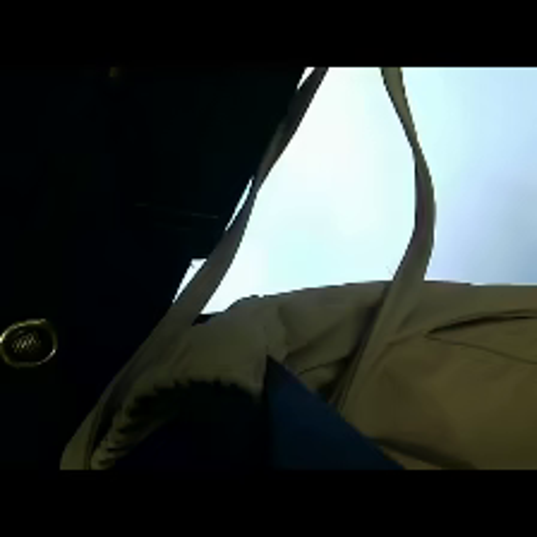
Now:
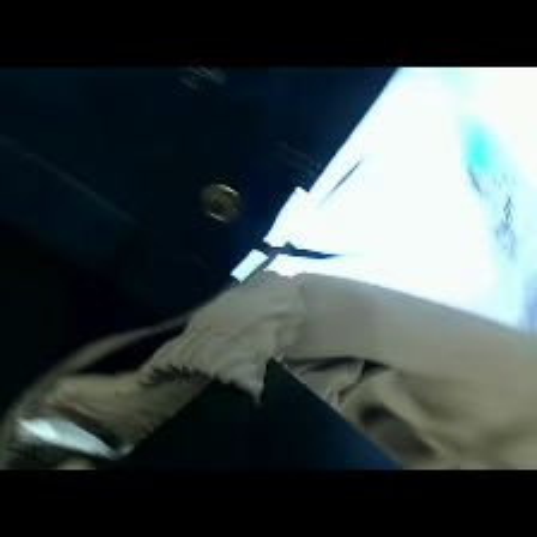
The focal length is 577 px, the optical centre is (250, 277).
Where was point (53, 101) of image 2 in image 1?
out of view
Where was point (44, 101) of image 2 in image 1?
out of view
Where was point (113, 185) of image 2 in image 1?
out of view
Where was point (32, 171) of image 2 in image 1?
out of view
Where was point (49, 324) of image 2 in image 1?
out of view
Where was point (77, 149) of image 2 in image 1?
out of view
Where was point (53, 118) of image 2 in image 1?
out of view
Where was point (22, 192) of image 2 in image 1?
out of view
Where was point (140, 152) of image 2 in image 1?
out of view
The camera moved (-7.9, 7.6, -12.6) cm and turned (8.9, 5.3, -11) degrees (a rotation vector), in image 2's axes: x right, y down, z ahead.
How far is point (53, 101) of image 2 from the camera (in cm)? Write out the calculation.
In image 1: out of view, so can't triangulate
Depth ~ 28.3 cm
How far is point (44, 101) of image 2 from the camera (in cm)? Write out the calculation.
In image 1: out of view, so can't triangulate
Depth ~ 28.2 cm
